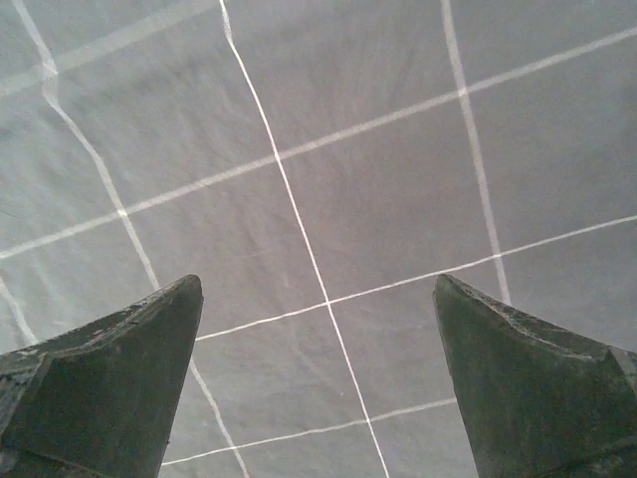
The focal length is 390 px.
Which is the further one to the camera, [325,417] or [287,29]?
[325,417]

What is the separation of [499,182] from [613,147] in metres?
0.057

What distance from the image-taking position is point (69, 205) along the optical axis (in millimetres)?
221

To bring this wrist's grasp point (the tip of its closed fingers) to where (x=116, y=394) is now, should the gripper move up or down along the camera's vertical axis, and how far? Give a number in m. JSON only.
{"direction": "down", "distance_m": 0.018}

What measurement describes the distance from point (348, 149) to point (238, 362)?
147mm

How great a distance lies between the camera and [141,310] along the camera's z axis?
10.6 centimetres

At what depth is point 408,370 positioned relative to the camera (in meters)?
0.237

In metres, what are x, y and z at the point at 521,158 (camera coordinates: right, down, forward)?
(0.101, -0.041, 0.196)

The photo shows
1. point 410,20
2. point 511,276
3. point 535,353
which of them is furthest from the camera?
point 511,276

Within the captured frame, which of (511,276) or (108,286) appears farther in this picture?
(108,286)

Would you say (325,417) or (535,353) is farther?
(325,417)

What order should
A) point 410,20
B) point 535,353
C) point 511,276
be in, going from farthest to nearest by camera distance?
point 511,276 → point 410,20 → point 535,353

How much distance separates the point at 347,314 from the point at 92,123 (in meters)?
0.175

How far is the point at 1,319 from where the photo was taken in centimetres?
24.8

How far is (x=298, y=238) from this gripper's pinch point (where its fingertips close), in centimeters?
7.0

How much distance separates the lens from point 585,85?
7.23 inches

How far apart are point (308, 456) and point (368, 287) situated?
0.132 metres

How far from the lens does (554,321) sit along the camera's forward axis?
0.723 ft

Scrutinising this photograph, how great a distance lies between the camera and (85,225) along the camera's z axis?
0.224 m

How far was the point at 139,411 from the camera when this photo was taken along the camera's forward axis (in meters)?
0.098

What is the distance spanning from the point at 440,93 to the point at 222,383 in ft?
0.701

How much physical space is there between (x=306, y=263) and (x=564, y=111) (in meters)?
0.152

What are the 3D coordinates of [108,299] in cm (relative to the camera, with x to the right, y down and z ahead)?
(-13.1, 3.7, 23.8)

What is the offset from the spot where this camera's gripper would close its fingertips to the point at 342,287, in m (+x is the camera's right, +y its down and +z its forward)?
(0.014, 0.011, 0.074)

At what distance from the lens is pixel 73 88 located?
200mm

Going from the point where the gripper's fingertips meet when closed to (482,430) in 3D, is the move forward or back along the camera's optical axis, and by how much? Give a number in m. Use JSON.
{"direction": "back", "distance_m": 0.042}

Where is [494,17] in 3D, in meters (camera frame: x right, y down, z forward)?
(0.080, -0.102, 0.178)
